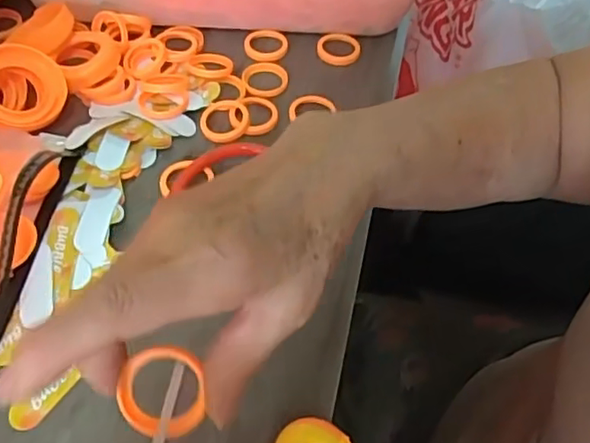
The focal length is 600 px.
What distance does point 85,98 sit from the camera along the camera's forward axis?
44.2cm

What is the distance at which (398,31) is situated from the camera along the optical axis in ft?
1.621

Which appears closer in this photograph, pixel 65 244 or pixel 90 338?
pixel 90 338

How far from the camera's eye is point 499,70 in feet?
1.074

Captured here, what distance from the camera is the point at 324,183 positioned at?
234 mm

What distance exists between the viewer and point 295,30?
0.494 meters

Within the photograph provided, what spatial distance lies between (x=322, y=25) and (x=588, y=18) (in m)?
0.215

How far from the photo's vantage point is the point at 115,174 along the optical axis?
15.52 inches

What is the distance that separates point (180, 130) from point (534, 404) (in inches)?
11.19

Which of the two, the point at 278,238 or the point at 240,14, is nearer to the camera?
the point at 278,238

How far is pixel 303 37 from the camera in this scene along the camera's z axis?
0.495 meters

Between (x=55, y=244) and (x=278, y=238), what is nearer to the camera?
(x=278, y=238)

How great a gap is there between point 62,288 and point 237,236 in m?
0.182

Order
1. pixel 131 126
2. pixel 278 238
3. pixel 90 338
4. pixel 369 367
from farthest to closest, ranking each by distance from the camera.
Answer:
pixel 369 367 > pixel 131 126 > pixel 278 238 > pixel 90 338

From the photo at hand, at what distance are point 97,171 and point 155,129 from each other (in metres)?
0.053

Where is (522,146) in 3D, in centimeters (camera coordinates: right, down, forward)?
(12.1, -4.0, 31.3)

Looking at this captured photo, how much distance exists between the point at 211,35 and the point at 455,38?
0.261 meters

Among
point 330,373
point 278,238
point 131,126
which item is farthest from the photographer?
point 131,126

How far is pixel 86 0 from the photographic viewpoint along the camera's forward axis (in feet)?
1.542

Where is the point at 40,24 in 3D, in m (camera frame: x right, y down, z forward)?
(-0.196, -0.153, 0.476)

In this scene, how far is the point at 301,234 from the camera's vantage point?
0.220 meters

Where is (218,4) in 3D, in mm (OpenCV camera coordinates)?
(-59, -171, 473)

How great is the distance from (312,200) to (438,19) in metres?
0.489
